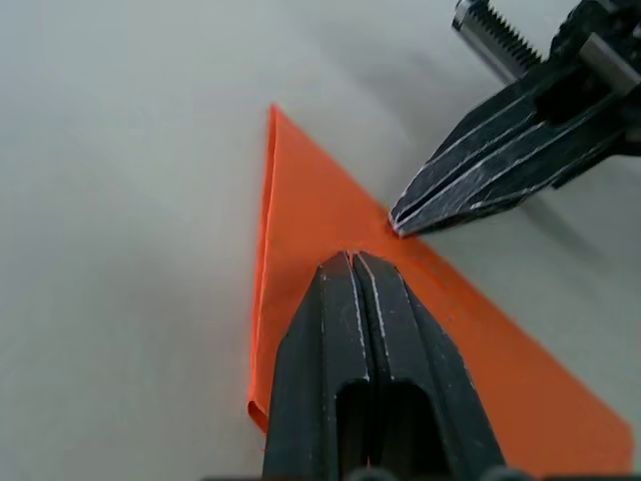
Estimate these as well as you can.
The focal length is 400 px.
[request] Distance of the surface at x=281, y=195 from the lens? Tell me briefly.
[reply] In this image, the depth of the surface at x=281, y=195 is roughly 0.118 m.
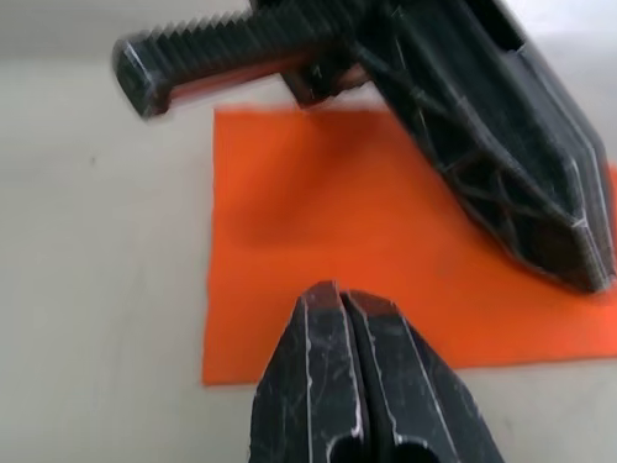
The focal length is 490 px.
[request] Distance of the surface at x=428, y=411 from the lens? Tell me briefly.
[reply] In this image, the depth of the surface at x=428, y=411 is roughly 0.061 m.
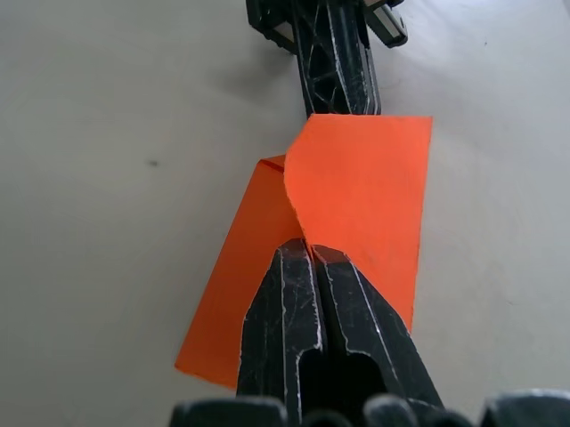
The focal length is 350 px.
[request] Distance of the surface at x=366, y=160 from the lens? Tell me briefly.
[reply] In this image, the depth of the surface at x=366, y=160 is roughly 0.124 m.
